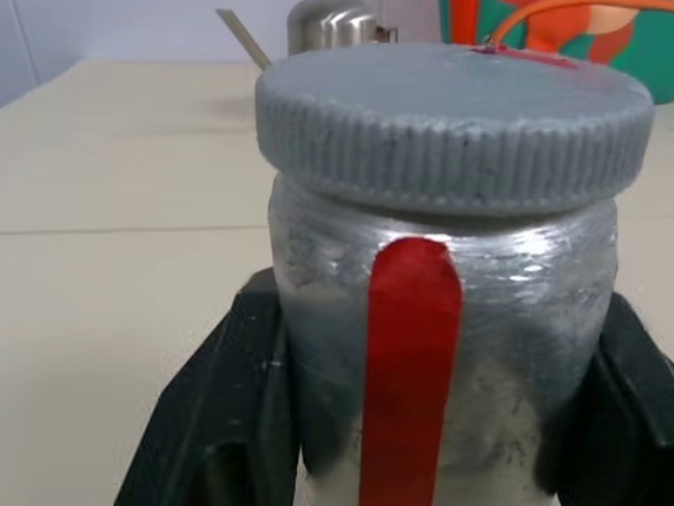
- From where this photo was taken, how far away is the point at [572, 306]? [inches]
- 2.3 in
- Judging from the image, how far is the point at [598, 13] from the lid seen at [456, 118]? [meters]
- 0.440 m
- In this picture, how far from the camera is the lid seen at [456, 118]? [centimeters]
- 5.2 cm
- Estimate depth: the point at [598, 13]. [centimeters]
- 40.7 cm
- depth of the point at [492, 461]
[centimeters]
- 6.4 cm
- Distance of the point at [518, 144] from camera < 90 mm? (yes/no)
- Yes
